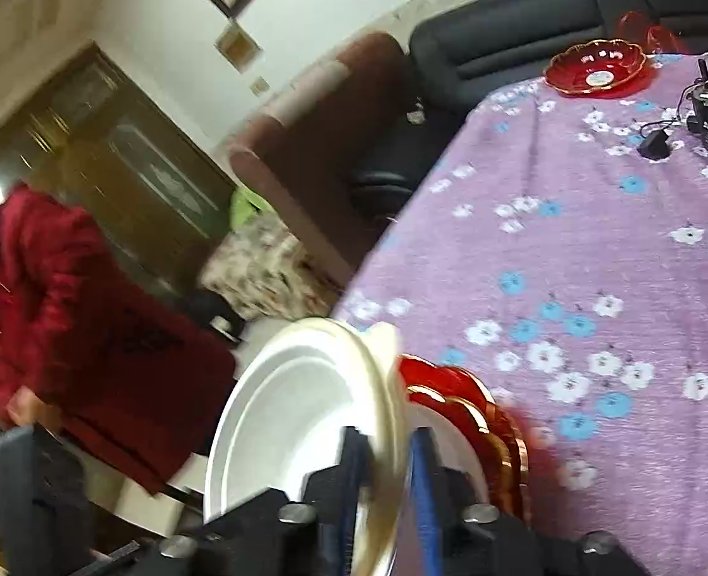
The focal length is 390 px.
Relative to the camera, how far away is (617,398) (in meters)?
0.179

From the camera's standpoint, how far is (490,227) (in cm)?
35.4

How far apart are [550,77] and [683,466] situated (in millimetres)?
530

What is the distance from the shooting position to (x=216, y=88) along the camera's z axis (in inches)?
96.29

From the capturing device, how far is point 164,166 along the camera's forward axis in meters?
2.836

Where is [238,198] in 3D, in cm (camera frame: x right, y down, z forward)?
(-84.8, -66.9, 274.0)

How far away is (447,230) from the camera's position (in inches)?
15.30

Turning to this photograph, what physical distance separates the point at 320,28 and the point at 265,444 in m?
2.112

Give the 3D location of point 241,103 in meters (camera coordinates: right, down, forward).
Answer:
(-0.811, -1.330, 2.487)

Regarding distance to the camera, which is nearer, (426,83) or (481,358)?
(481,358)

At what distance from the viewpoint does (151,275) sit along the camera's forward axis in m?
2.784

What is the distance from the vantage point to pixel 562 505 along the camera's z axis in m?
0.161

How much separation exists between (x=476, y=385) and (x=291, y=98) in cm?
134.5

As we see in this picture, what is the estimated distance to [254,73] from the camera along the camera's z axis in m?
2.189

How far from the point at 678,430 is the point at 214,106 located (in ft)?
10.302

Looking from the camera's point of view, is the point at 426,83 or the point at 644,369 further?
the point at 426,83

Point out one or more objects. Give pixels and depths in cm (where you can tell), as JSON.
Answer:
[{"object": "cable", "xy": [655, 146]}, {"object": "red plates", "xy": [481, 412], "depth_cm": 18.7}, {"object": "dark sofa", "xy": [576, 13]}, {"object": "bowl", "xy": [285, 406], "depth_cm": 19.7}, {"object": "red coat", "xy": [70, 311]}]

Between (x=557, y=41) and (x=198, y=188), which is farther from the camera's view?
(x=198, y=188)
